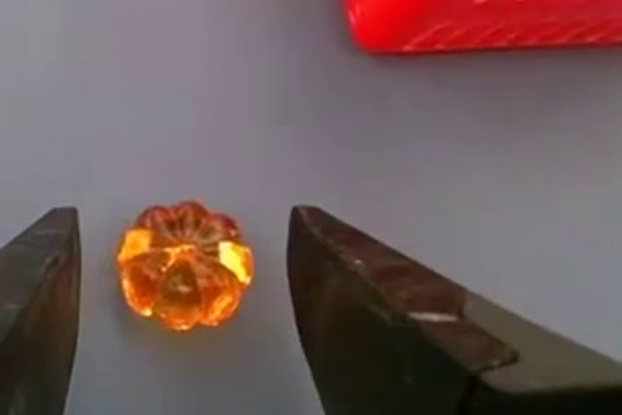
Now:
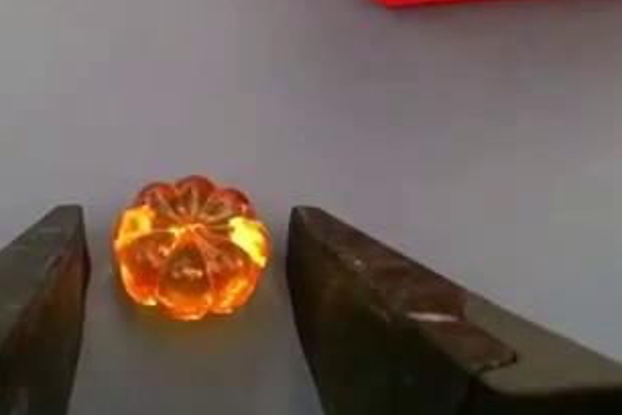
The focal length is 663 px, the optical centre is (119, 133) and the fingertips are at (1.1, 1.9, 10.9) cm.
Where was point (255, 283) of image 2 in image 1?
[239, 299]
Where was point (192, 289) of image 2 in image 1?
[183, 303]
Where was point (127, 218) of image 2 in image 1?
[129, 237]
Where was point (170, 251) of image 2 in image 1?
[167, 268]
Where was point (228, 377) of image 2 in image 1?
[216, 380]
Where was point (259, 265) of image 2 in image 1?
[244, 283]
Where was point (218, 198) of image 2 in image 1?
[210, 222]
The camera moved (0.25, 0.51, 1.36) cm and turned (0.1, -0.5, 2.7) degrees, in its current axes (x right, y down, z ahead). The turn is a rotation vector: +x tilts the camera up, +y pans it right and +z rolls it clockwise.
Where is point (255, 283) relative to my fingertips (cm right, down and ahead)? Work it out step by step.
In image 1: (239, 299)
Lens distortion: small, but the shift is too small to rely on once the turn is undone
Estimated depth ~ 10.0 cm
Right of the camera = (x - centre x) * depth / focal length = (255 - 119) * 10.0 / 663 = 2.1 cm
Down from the camera = (y - centre y) * depth / focal length = (283 - 133) * 10.0 / 663 = 2.3 cm
From the fingertips = (right, down, depth) - fingertips = (2.1, 2.3, 10.0) - (1.1, 1.9, 10.9) = (1.0, 0.4, -0.9) cm
Would closing now pinch that exact spot? yes
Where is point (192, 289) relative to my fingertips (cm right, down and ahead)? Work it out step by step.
In image 1: (183, 303)
Lens distortion: small
Corrected for the turn = (183, 303) rotated by (-0.1, 0.5, -2.7) degrees = (197, 301)
Shift in y = 301 - 289 = 12 px
Pixels from centre = 301 - 133 = 168 px
Depth = (focal length * move down - pixels from centre * move ahead) / shift = (663 * 0.51 - 168 * 1.36) / 12 = (338.13 - 228.48) / 12 = 109.65 / 12 = 9.1 cm
Right of the camera = (x - centre x) * depth / focal length = (192 - 119) * 9.1 / 663 = 1.0 cm
Down from the camera = (y - centre y) * depth / focal length = (289 - 133) * 9.1 / 663 = 2.1 cm
From the fingertips = (right, down, depth) - fingertips = (1.0, 2.1, 9.1) - (1.1, 1.9, 10.9) = (-0.1, 0.2, -1.8) cm
Would closing now pinch that exact spot? yes
